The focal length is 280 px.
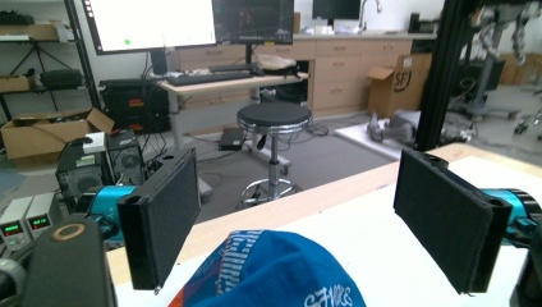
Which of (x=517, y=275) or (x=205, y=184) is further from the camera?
(x=205, y=184)

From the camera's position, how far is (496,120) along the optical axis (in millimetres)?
3021

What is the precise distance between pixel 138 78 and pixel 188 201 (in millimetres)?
2741

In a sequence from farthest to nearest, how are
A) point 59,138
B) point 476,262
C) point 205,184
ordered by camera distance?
point 59,138 → point 205,184 → point 476,262

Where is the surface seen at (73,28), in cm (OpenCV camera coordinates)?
(-152.0, -95.6, 212.2)

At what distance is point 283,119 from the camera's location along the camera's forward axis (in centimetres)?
108.4

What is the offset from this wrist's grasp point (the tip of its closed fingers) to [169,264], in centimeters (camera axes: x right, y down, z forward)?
(-3.9, 2.5, -3.5)

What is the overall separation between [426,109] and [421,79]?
1.910 m

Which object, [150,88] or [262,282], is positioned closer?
[262,282]

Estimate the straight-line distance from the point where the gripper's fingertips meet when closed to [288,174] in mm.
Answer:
1725

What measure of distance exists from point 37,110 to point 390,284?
3.040m

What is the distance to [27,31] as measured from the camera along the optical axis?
6.710 feet

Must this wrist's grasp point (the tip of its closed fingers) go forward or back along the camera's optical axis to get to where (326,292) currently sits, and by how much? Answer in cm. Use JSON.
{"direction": "forward", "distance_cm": 4.8}

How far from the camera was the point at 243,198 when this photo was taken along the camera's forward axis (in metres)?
1.552

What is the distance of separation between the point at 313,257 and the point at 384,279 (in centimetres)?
15.5

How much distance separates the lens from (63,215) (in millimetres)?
1364

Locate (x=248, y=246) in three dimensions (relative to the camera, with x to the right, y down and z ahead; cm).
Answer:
(-1.5, 6.6, 19.3)

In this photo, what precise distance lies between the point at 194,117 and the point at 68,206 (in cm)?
84.0

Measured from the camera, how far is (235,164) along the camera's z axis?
1.991 meters

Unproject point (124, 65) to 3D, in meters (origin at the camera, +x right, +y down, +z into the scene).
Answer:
(-1.332, -0.792, 2.522)

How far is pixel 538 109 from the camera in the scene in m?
3.144

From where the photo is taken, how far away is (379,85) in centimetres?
291.8

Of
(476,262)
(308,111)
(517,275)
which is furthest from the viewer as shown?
(308,111)

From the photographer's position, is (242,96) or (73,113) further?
(73,113)

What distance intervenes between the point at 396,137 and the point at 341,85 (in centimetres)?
102.8

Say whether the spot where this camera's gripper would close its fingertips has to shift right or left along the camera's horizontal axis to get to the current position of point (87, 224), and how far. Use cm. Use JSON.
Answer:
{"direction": "left", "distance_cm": 5.3}

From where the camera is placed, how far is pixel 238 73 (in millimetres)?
1534
